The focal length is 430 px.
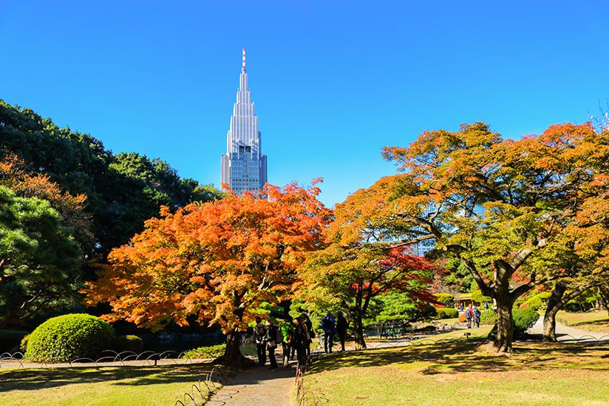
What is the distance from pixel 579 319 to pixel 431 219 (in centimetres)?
2425

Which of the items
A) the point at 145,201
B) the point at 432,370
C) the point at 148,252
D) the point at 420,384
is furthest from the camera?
the point at 145,201

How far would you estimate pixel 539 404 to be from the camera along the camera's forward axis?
7816 millimetres

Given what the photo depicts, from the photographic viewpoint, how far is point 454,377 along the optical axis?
36.2 ft

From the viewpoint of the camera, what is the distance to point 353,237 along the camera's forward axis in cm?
1321

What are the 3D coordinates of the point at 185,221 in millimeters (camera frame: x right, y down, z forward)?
(-4039, 629, 14805)

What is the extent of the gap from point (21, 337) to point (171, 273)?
1278 centimetres

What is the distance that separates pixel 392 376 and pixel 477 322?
2234cm

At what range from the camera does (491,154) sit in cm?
1301

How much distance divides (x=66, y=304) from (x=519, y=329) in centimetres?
1843

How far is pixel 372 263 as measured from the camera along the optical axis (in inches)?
578

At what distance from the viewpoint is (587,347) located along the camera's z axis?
1520 cm

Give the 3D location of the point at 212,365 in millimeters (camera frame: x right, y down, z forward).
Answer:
(-3288, 5811, 15539)

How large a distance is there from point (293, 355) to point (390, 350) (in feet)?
13.8

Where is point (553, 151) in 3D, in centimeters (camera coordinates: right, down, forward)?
(724, -150, 1262)

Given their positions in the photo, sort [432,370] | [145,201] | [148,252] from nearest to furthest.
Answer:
[432,370] < [148,252] < [145,201]

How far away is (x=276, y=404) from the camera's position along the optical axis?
932 cm

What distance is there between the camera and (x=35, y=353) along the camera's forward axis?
1661 centimetres

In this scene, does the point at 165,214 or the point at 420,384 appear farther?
the point at 165,214

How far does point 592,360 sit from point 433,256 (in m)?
5.67

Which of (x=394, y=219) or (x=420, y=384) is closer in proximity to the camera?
(x=420, y=384)

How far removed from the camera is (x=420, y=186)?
13602mm

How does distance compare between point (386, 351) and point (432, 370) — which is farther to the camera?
point (386, 351)
